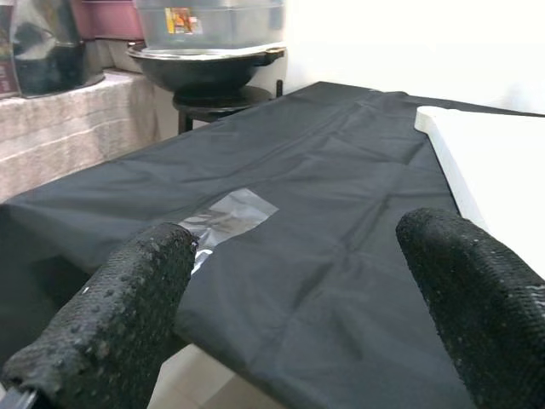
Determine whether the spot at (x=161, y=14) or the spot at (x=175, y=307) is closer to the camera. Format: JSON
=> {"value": "spot at (x=175, y=307)"}
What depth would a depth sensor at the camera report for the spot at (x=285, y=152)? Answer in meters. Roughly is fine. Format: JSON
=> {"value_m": 0.52}
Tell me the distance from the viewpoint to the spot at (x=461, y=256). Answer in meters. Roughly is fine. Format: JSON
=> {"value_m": 0.07}
